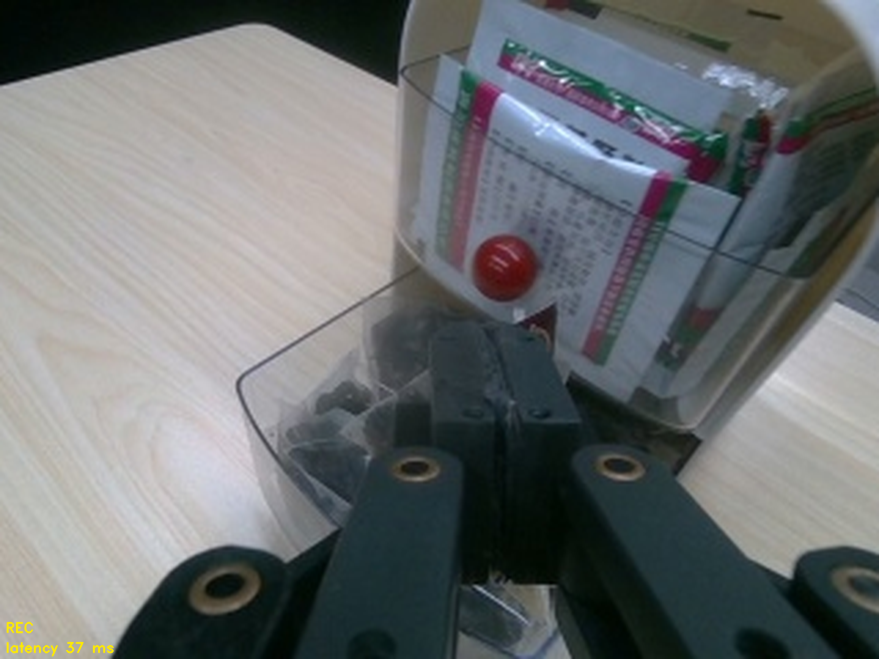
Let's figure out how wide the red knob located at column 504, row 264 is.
Somewhere near 16 mm.
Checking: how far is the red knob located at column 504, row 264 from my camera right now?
Close to 151 mm.
